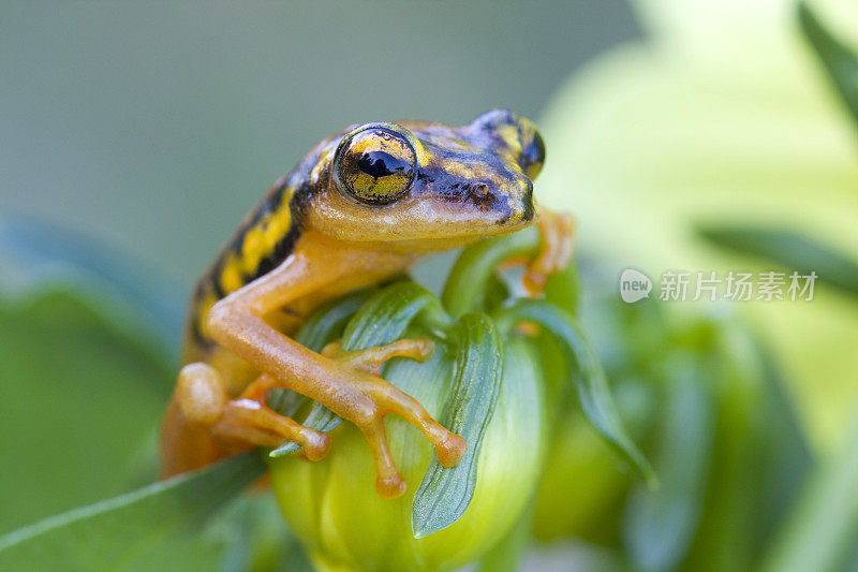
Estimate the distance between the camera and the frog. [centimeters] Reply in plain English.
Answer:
Somewhere near 7.8 cm.
